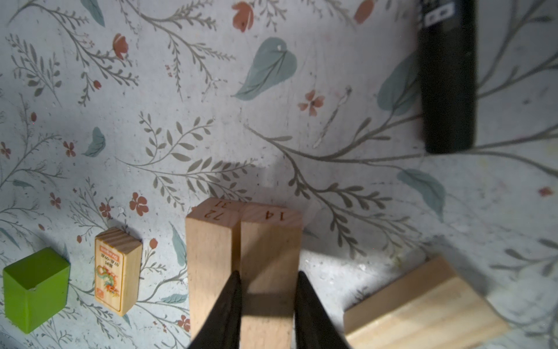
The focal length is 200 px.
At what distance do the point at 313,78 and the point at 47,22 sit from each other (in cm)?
17.3

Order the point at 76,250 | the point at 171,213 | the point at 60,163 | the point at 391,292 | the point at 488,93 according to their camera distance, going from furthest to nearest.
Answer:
1. the point at 76,250
2. the point at 60,163
3. the point at 171,213
4. the point at 391,292
5. the point at 488,93

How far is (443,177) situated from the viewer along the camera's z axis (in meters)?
0.083

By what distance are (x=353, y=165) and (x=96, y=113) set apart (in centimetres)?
16.4

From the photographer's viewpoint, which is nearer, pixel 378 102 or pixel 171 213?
pixel 378 102

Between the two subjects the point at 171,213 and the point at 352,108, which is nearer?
the point at 352,108

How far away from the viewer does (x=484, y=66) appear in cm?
7.2

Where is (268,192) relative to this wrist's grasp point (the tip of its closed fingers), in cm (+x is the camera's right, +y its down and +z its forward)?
(0.0, -3.9, 1.4)

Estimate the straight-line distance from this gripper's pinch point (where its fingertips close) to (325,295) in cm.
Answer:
4.2

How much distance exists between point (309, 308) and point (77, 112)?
0.597 ft

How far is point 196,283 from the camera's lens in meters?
0.099

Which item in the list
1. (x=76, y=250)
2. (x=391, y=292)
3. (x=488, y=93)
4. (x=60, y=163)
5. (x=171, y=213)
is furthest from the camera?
(x=76, y=250)

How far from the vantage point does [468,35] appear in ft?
0.201

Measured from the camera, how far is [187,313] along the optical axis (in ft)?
0.496

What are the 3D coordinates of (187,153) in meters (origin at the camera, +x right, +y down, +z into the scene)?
(-0.049, -0.009, 0.117)

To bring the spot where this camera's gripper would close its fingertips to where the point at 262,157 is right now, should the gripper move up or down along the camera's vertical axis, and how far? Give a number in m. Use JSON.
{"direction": "up", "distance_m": 0.057}

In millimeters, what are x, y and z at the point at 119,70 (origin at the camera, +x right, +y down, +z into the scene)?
(-90, -56, 117)

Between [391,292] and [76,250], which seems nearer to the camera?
[391,292]

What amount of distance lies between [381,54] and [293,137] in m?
0.048

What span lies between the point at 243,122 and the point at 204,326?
82mm

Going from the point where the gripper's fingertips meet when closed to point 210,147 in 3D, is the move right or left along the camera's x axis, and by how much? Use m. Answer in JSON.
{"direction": "left", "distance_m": 0.032}

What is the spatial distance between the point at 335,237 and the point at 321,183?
2.9 cm

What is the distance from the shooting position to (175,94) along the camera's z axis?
0.363 ft

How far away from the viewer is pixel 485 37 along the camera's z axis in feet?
0.229

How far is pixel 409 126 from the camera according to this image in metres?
0.083

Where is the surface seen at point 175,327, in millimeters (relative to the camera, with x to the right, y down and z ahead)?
(-76, 120, 159)

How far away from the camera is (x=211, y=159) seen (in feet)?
0.373
